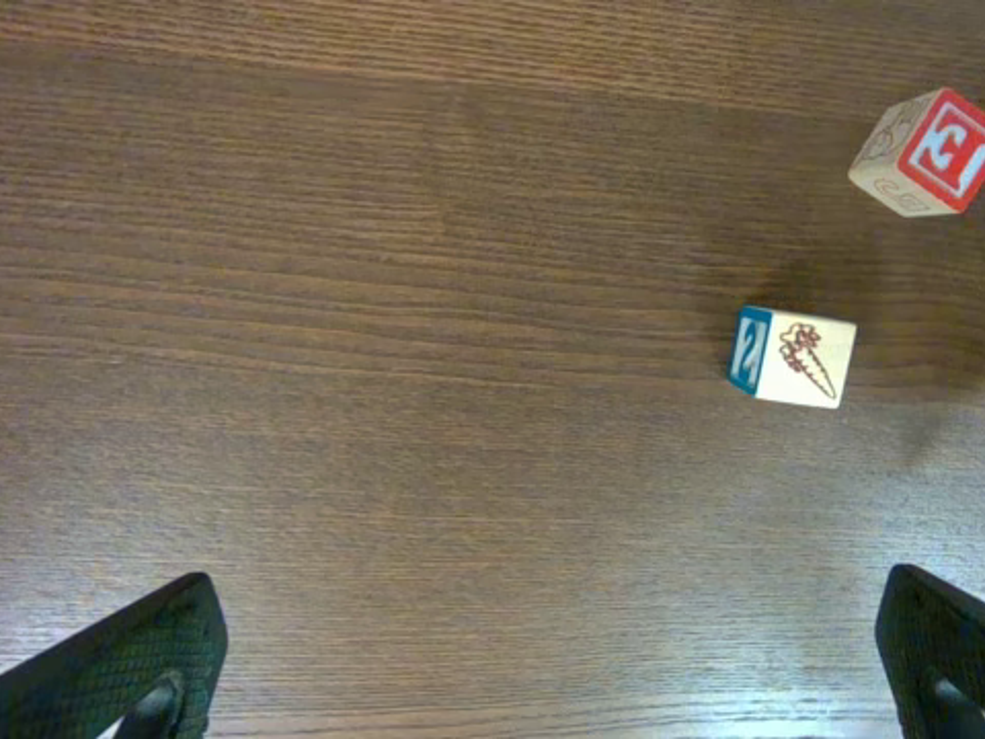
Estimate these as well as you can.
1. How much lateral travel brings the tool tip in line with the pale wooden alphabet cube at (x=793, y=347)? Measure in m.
right 0.081 m
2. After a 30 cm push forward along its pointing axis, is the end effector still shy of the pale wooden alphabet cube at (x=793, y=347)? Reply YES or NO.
NO
